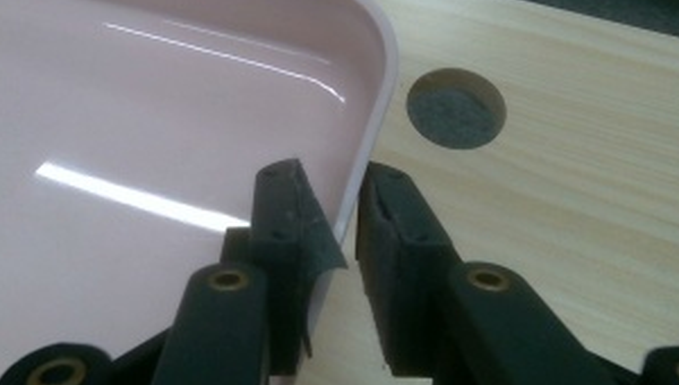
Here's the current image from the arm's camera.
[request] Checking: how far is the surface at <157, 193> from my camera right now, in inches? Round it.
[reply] 7 in
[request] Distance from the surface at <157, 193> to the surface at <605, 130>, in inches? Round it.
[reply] 8 in
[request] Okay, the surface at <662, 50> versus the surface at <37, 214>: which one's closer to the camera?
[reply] The surface at <37, 214>
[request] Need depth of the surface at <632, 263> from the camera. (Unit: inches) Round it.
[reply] 9 in
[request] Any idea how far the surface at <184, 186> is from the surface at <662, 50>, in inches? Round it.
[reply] 10 in
